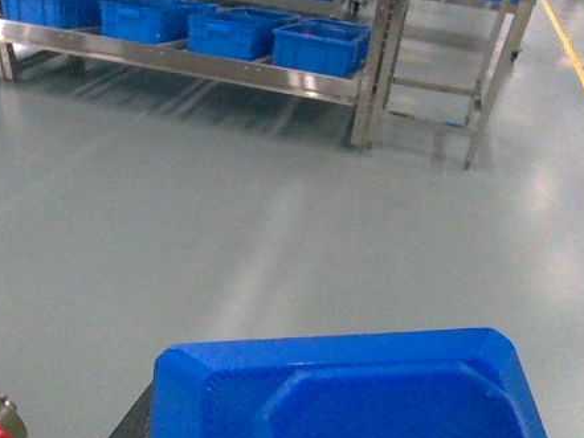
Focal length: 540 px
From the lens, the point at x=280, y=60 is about 238.1 cm away.
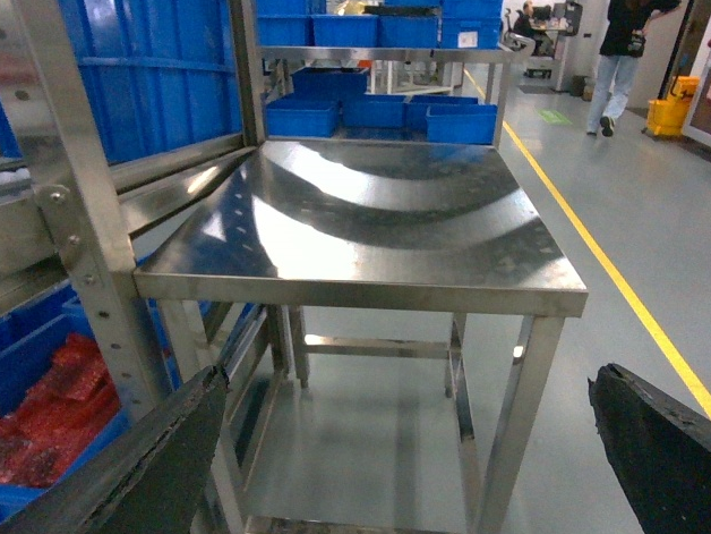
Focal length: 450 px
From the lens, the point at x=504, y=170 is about 89.4 cm away.
